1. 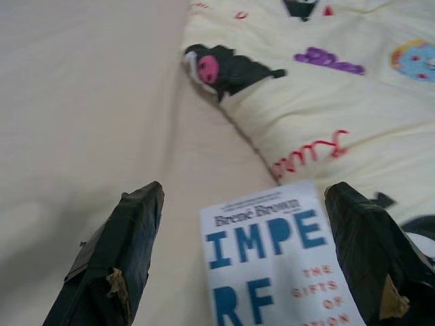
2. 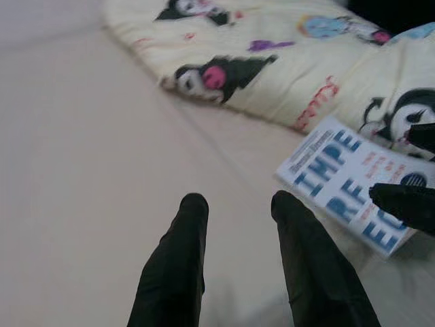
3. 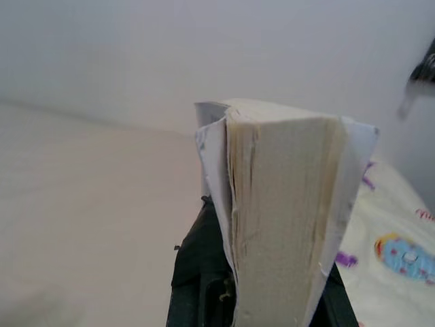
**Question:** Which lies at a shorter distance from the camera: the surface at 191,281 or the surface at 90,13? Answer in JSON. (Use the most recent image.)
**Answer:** {"estimate": "surface at 191,281"}

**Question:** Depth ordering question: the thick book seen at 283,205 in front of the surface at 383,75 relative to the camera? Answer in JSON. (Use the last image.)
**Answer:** {"estimate": true}

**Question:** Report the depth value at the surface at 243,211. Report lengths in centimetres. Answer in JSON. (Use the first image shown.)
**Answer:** {"estimate_cm": 33.3}

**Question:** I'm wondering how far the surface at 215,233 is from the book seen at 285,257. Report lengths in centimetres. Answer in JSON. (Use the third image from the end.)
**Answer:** {"estimate_cm": 8.4}

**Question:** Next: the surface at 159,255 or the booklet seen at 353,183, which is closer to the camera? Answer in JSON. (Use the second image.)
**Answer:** {"estimate": "surface at 159,255"}

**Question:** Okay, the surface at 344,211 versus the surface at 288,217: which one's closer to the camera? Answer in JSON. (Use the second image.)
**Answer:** {"estimate": "surface at 288,217"}

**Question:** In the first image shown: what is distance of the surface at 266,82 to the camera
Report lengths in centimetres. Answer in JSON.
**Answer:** {"estimate_cm": 34.9}

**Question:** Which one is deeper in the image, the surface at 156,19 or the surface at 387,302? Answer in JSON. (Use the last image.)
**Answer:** {"estimate": "surface at 156,19"}

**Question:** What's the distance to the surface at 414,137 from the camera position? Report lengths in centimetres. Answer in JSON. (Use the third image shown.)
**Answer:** {"estimate_cm": 86.1}

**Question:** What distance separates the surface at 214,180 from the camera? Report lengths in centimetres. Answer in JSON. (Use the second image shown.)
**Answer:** {"estimate_cm": 45.6}

